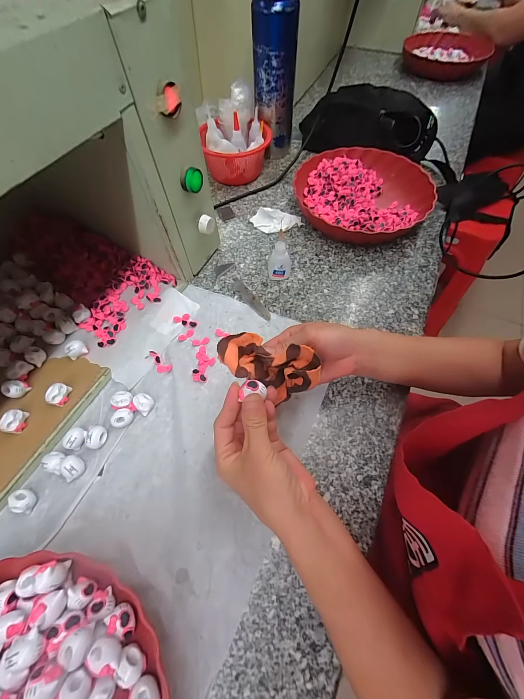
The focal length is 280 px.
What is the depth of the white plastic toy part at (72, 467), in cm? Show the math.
Opposite edges: (70, 454), (70, 482)
True size ~ 3.1 cm
Size in pixels = 482 - 454 = 28 px
Distance from the camera = focal length * true size / size in pixels = 280 * 3.1 / 28 = 31.0 cm
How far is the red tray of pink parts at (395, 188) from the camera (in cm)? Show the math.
Opposite edges: (294, 195), (436, 195)
True size ~ 26.9 cm
Size in pixels = 436 - 294 = 142 px
Distance from the camera = focal length * true size / size in pixels = 280 * 26.9 / 142 = 53.0 cm
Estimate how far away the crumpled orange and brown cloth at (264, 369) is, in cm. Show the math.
Opposite edges: (217, 357), (319, 382)
True size ~ 10.3 cm
Size in pixels = sqrt((319 - 217)**2 + (382 - 357)**2) = 105 px
Distance from the camera = focal length * true size / size in pixels = 280 * 10.3 / 105 = 27.5 cm
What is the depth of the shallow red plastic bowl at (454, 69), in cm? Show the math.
Opposite edges: (403, 44), (491, 57)
True size ~ 26.9 cm
Size in pixels = sqrt((491 - 403)**2 + (57 - 44)**2) = 89 px
Distance from the camera = focal length * true size / size in pixels = 280 * 26.9 / 89 = 84.6 cm
